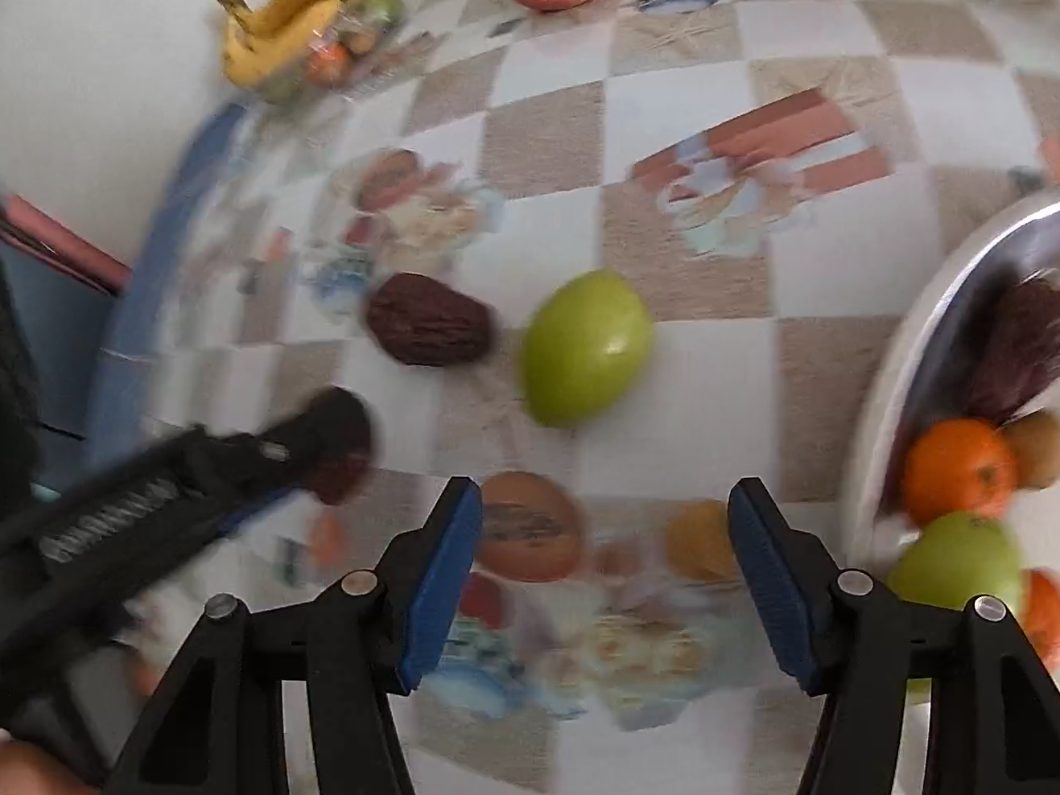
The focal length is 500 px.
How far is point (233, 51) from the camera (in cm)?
30.2
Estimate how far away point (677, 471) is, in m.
0.154
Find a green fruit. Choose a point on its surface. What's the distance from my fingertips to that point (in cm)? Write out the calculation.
Where the fingertips would meet: pixel (604, 495), depth ≈ 12.9 cm
Green fruit: pixel (586, 346), depth ≈ 14.2 cm
Forward = object depth - fingertip depth = 14.2 - 12.9 = 1.3 cm
Right of the fingertips ≈ -0.5 cm
Down from the fingertips ≈ -4.0 cm
Distance = sqrt(forward^2 + right^2 + down^2) = sqrt(1.3^2 + (-0.5)^2 + (-4.0)^2) = 4.2 cm
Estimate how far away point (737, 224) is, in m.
0.169
